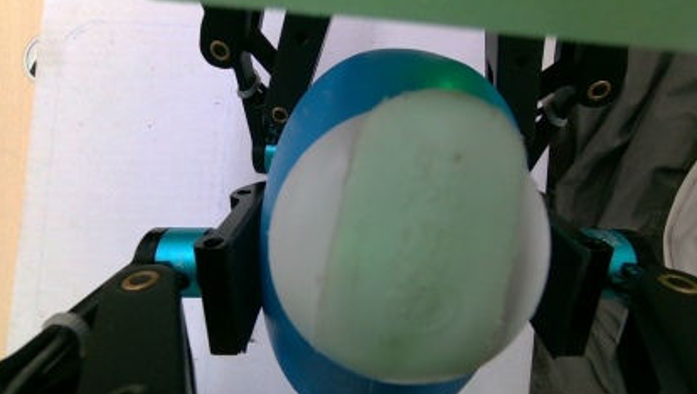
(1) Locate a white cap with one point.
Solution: (408, 241)
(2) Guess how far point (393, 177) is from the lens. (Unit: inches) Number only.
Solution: 2
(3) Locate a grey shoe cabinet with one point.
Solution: not found
